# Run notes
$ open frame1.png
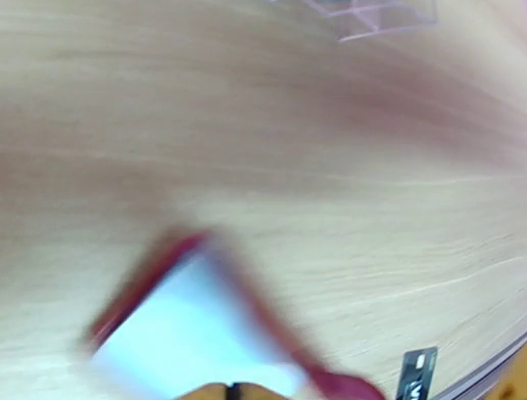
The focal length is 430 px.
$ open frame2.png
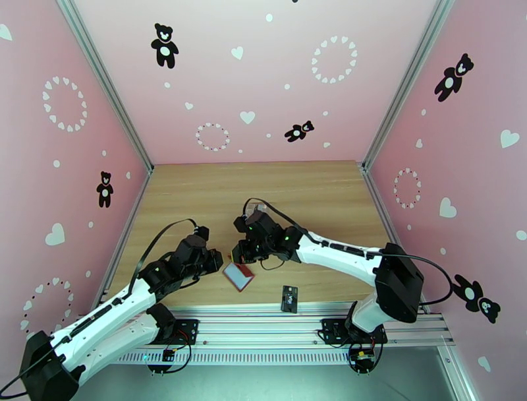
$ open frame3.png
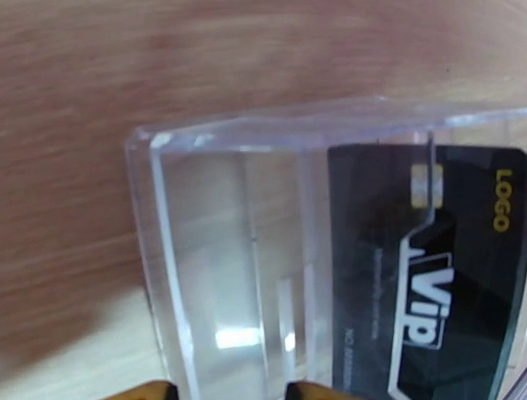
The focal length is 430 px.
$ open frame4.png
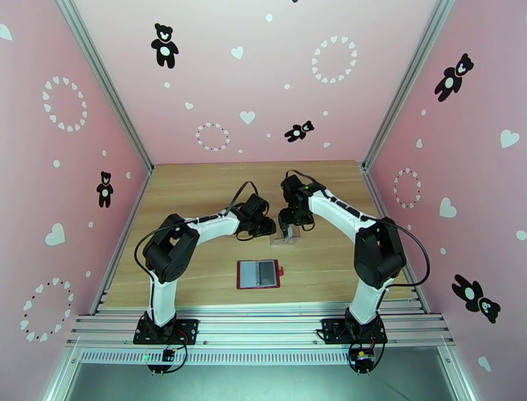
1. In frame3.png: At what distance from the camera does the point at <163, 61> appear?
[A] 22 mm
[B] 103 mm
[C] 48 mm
[B]
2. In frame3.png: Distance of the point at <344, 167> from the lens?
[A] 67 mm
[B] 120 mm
[B]
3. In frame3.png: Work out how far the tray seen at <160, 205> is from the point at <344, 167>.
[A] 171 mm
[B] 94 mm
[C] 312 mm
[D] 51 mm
[D]
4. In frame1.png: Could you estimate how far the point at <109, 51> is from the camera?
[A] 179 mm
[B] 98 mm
[A]
